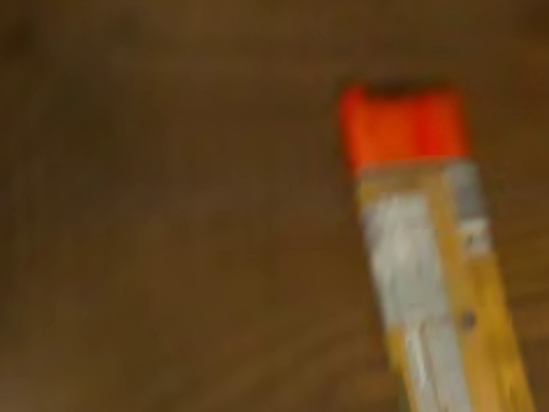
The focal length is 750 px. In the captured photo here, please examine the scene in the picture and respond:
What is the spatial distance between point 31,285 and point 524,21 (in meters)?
0.409

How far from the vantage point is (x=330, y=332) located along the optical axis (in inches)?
19.65

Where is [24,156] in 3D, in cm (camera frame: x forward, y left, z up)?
(50.1, 16.6, 3.4)

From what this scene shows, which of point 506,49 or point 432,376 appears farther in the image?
point 506,49

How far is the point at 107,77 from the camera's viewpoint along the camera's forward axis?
52.2 centimetres

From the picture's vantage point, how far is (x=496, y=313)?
19.17 inches

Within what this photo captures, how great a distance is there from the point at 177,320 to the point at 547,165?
0.286 m

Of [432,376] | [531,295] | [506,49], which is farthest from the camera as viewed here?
[506,49]

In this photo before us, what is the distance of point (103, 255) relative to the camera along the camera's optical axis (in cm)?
49.2

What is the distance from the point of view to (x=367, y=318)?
50.4 centimetres

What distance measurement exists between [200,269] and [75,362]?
95mm

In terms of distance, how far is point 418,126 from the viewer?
0.508 meters

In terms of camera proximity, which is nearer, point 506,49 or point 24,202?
point 24,202

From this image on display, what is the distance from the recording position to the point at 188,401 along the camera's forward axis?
478mm

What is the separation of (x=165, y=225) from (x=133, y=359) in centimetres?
8.7

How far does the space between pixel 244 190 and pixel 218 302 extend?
0.076 metres

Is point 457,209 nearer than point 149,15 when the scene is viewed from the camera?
Yes

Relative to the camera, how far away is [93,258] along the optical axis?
49.2 cm

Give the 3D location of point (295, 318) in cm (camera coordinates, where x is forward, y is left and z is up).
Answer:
(49.8, -1.4, -7.1)

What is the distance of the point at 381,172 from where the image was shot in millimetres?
496

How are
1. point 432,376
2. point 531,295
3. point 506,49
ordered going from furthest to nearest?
point 506,49 > point 531,295 > point 432,376

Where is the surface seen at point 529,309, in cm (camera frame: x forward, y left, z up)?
(51.9, -17.3, -6.9)

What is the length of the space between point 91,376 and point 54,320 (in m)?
0.041
